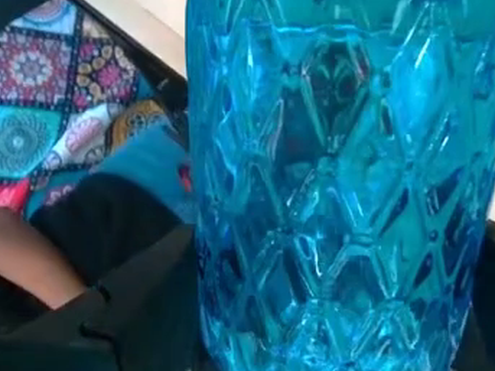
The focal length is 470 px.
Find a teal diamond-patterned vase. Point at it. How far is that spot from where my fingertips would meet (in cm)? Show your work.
Where the fingertips would meet: at (331, 244), depth ≈ 10.9 cm
Teal diamond-patterned vase: at (355, 54), depth ≈ 6.6 cm
Forward = object depth - fingertip depth = 6.6 - 10.9 = -4.3 cm
Right of the fingertips ≈ -0.1 cm
Down from the fingertips ≈ -3.4 cm
Total distance = √(forward² + right² + down²) = √((-4.3)² + (-0.1)² + (-3.4)²) = 5.5 cm
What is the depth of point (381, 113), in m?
0.069
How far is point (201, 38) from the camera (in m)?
0.076
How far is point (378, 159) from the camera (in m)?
0.072
